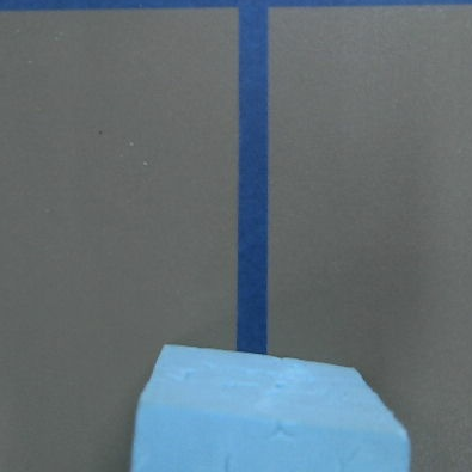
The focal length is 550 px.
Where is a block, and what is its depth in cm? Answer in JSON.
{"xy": [218, 411], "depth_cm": 12.0}
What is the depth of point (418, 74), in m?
0.18
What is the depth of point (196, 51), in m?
0.19
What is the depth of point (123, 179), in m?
0.18
